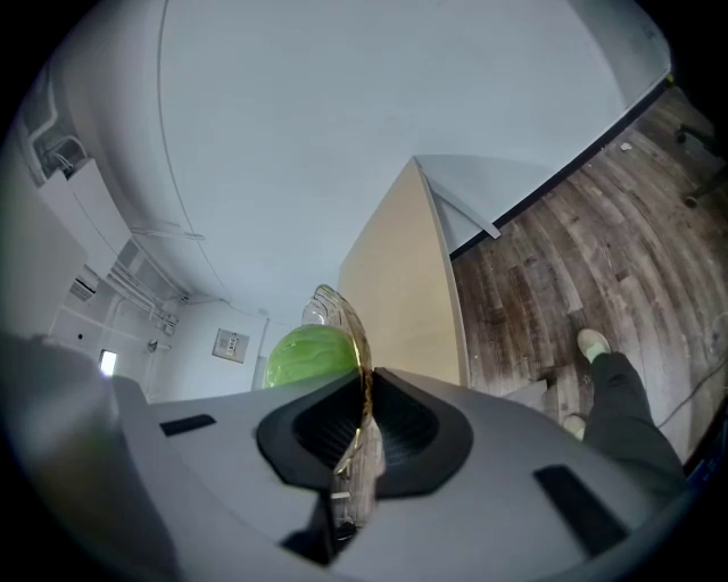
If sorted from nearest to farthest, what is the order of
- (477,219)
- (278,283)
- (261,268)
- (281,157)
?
(281,157), (477,219), (261,268), (278,283)

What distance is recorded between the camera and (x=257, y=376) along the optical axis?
95.02 inches

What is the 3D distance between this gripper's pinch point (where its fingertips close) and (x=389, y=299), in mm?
438

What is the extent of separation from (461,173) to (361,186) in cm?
51.3

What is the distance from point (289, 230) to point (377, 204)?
635mm

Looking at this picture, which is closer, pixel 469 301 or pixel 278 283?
pixel 469 301

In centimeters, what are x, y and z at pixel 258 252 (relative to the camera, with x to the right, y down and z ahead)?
(-94.9, -31.6, 133.5)

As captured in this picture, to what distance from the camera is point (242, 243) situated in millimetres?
1237

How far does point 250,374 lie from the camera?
2.356m

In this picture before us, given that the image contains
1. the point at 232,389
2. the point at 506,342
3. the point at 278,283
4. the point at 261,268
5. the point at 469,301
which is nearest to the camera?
the point at 506,342

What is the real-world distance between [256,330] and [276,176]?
2.736 metres

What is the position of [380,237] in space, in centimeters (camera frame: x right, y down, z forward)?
(5.7, -23.6, 75.8)

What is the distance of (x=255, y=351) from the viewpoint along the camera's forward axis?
252.7 cm

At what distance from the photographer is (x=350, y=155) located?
0.677 meters

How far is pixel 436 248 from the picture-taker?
39.2 cm

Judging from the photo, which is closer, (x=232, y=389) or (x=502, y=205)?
(x=502, y=205)

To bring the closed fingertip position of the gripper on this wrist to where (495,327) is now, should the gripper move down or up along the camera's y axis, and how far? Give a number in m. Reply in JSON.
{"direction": "down", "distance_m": 0.168}

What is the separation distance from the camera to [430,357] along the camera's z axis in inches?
12.57

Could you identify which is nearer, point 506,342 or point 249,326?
point 506,342

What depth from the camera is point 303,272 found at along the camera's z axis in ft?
5.062

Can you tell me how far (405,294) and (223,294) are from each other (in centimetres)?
298.9

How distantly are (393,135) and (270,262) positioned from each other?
54.17 inches

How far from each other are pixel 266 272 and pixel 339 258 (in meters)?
0.837

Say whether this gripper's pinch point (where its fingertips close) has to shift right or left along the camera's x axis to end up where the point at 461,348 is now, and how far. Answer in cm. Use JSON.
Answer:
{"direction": "right", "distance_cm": 17.3}

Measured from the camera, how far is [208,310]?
2.357 meters

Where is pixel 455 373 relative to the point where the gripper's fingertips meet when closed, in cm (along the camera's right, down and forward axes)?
(15.5, 9.0, 15.0)

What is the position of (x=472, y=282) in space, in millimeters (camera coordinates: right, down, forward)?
(706, -45, 1058)
